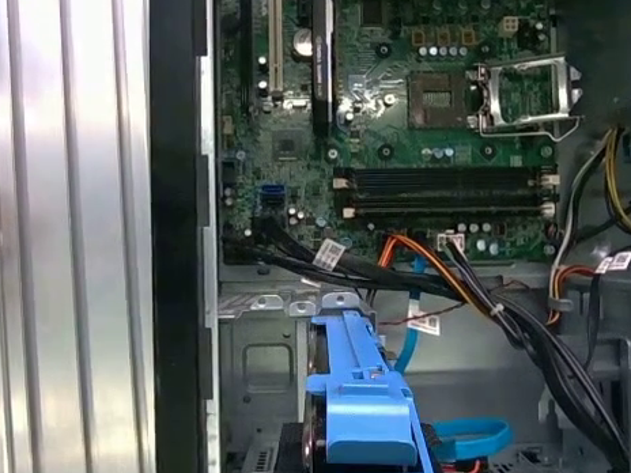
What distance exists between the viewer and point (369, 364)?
143mm

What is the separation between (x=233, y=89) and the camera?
38.6cm

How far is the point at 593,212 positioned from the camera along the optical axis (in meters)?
0.396

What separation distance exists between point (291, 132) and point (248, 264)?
0.098 metres

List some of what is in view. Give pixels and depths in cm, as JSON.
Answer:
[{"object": "slatted table", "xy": [52, 181], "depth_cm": 40.1}]

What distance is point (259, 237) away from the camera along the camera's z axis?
1.173ft

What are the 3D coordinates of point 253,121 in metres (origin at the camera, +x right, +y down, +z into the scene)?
(-0.044, -0.082, 0.385)

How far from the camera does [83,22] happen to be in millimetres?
403

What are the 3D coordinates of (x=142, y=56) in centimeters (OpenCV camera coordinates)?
(-13.0, -13.5, 40.4)

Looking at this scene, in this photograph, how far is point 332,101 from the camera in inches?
12.70

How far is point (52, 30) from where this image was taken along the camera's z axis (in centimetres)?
40.2

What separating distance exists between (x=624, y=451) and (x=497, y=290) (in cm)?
14.2

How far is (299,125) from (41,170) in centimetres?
19.5

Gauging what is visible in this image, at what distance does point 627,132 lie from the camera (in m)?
0.390

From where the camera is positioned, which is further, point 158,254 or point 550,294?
point 550,294

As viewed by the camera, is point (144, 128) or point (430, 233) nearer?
point (430, 233)

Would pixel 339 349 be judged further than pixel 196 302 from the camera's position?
No

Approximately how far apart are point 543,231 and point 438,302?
0.105m
